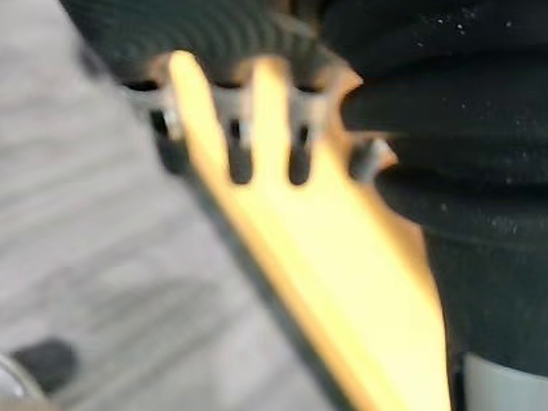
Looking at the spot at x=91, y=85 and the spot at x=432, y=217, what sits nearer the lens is the spot at x=432, y=217.
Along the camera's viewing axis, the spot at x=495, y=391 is 0.075 metres out.
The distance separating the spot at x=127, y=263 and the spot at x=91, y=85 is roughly 0.285 metres.
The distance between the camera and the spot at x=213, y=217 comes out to 0.611 metres.
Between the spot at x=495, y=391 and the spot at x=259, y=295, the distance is 0.528 metres.
